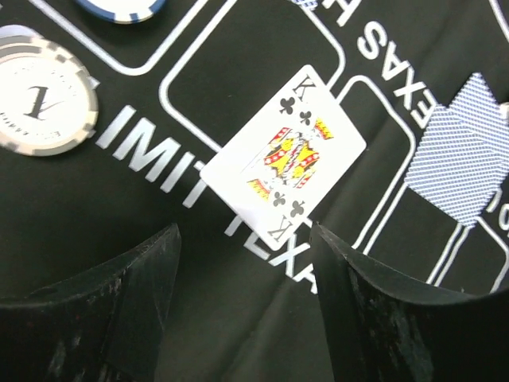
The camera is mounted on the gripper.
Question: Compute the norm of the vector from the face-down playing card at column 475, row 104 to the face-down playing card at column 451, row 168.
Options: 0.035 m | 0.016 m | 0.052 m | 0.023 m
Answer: 0.052 m

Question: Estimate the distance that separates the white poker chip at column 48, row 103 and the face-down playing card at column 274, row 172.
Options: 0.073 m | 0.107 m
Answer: 0.107 m

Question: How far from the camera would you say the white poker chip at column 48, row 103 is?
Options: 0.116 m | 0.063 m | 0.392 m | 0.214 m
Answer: 0.116 m

